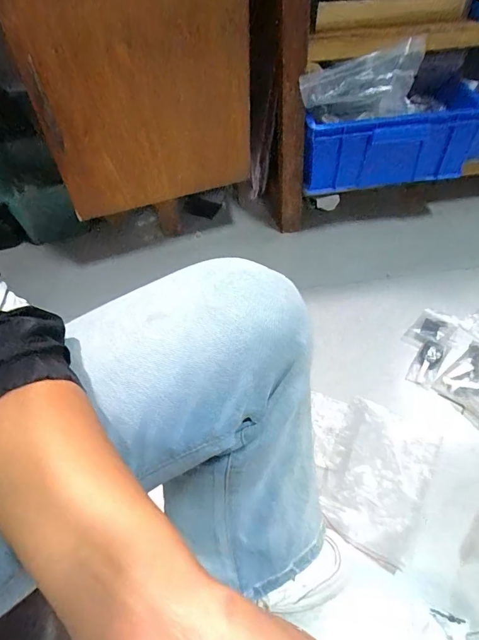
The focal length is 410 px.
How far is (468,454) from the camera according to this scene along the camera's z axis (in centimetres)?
63.3

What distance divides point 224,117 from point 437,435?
0.650 metres

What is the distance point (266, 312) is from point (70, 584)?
0.166m

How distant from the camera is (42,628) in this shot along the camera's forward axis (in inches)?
13.33

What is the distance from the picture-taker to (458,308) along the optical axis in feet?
2.667

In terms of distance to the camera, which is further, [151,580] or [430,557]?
[430,557]

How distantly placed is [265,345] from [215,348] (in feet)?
0.103

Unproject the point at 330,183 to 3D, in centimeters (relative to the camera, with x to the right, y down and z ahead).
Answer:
(19.4, -29.1, 87.9)

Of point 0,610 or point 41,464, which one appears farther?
point 0,610

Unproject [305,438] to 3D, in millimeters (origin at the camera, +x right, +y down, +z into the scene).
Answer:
(60, 107, 372)

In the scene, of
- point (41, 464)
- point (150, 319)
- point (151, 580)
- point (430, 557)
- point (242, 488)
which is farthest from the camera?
point (430, 557)

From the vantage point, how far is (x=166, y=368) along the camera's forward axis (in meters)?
0.253

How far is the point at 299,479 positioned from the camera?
39.3cm

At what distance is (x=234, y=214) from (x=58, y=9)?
57.8 cm

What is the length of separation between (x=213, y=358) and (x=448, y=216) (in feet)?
3.184

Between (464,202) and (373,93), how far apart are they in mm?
460

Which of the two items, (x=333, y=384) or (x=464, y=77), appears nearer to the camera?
(x=333, y=384)

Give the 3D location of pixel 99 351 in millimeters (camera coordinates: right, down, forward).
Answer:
(-91, 21, 268)

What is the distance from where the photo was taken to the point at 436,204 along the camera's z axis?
3.401 feet

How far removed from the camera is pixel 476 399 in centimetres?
68.7

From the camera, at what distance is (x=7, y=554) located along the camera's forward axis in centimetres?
27.4

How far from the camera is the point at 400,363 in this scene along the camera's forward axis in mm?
738

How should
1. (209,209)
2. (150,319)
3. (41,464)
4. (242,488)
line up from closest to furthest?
(41,464) < (150,319) < (242,488) < (209,209)
